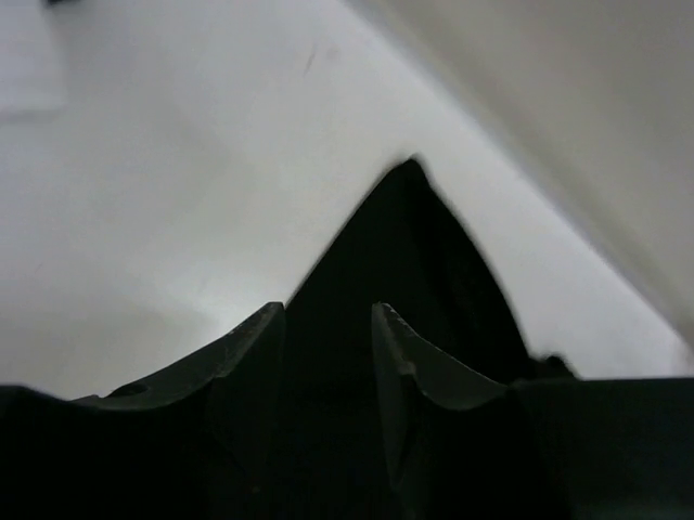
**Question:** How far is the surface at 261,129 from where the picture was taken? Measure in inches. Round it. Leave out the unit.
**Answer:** 11

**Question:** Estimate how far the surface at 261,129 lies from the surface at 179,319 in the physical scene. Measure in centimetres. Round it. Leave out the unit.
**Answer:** 13

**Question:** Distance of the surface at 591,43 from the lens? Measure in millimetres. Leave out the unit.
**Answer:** 304

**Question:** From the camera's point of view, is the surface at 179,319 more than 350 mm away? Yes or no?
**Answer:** No

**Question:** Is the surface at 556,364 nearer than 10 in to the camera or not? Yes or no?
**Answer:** No

